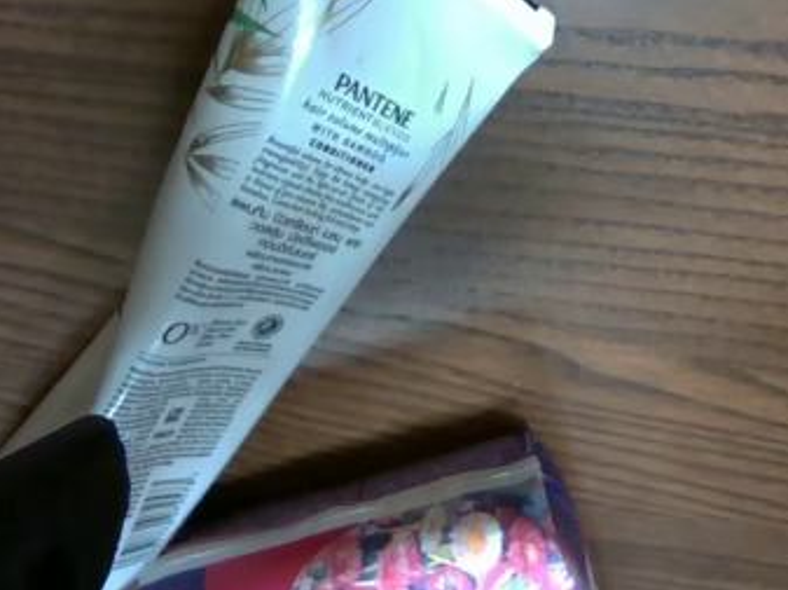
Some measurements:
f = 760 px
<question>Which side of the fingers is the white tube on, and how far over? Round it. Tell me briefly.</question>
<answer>Should be 3 cm left.</answer>
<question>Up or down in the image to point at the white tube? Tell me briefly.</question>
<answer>Should be up.</answer>
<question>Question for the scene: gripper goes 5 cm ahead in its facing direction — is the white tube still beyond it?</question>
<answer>Yes.</answer>
